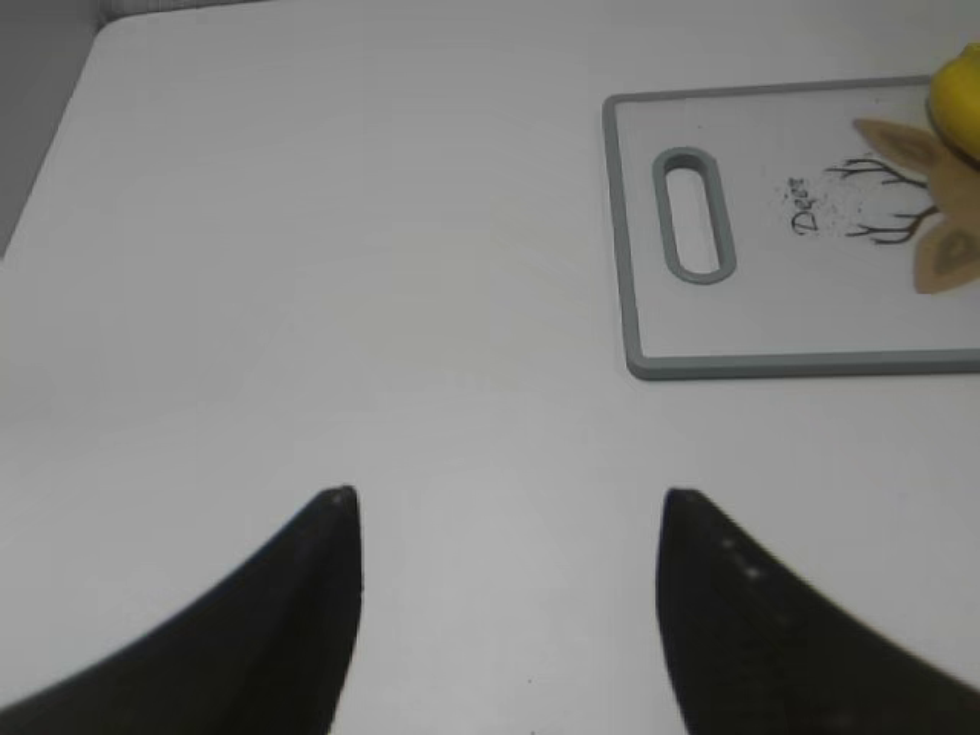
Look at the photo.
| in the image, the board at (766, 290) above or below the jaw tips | above |
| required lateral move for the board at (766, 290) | right |
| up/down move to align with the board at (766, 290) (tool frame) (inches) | down: 2 |
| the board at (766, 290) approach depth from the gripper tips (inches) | 12 |
